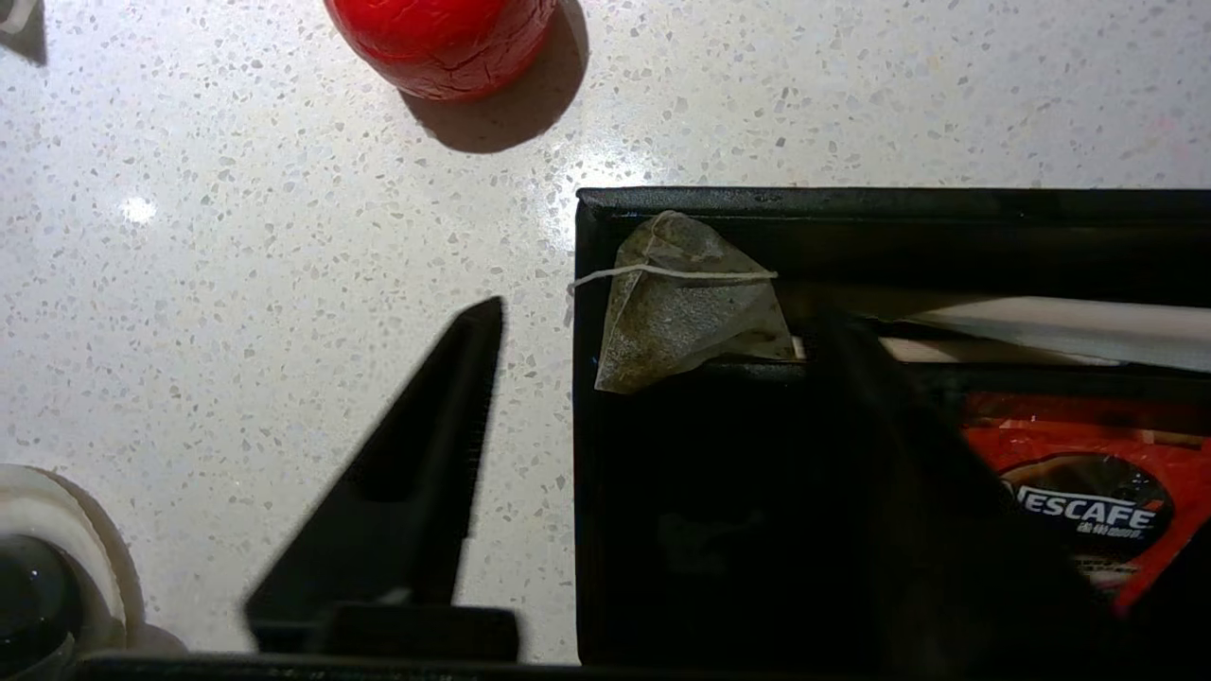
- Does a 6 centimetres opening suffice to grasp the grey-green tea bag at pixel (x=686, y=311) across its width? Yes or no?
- Yes.
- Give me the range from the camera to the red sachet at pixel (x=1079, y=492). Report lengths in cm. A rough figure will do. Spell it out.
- Fifteen centimetres.
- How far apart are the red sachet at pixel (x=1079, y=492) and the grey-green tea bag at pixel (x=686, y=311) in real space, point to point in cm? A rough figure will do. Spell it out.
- Twelve centimetres.
